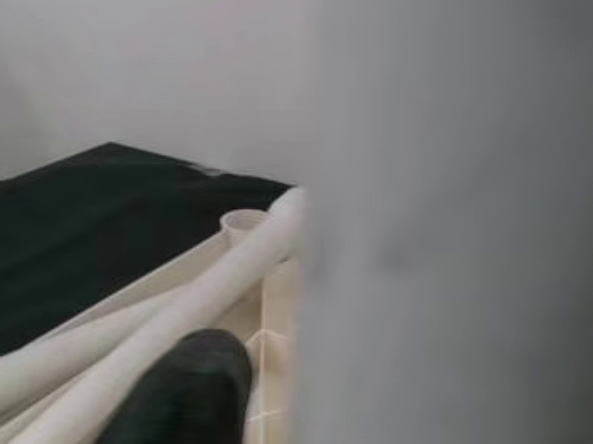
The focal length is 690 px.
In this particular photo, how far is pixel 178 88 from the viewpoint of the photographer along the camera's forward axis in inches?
33.82

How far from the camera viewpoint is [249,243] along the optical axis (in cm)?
48.5

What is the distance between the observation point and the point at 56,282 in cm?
54.0

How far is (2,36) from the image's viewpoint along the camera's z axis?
92.7 cm

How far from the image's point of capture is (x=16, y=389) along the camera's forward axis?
1.345 ft

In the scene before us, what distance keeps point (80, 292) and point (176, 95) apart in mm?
400

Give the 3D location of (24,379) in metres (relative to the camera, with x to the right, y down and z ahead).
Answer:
(-0.165, 0.096, 0.415)

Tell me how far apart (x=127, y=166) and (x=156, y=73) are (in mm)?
159

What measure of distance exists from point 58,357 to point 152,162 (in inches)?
14.50

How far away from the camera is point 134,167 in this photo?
29.84 inches

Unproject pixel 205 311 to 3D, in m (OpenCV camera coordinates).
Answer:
(-0.056, 0.056, 0.421)

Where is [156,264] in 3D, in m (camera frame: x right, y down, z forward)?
(-0.113, 0.035, 0.558)

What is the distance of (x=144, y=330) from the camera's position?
1.329 feet

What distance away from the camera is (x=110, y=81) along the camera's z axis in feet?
2.921

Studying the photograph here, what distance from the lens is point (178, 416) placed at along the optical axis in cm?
7.2
